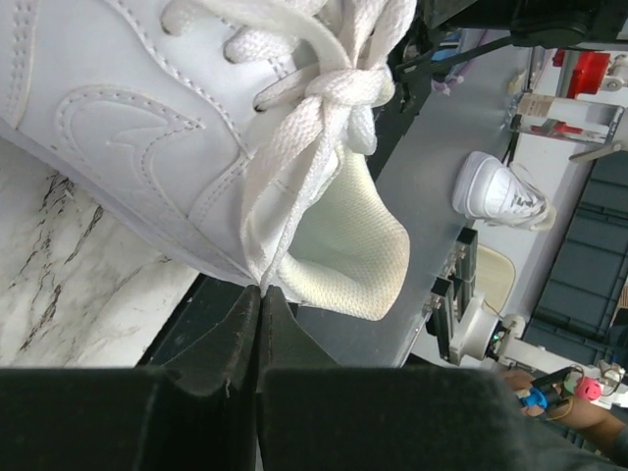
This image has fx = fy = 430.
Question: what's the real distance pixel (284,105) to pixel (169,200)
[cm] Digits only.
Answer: 4.4

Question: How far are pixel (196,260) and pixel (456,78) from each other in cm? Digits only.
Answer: 43.1

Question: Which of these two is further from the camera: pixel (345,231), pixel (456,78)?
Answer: pixel (456,78)

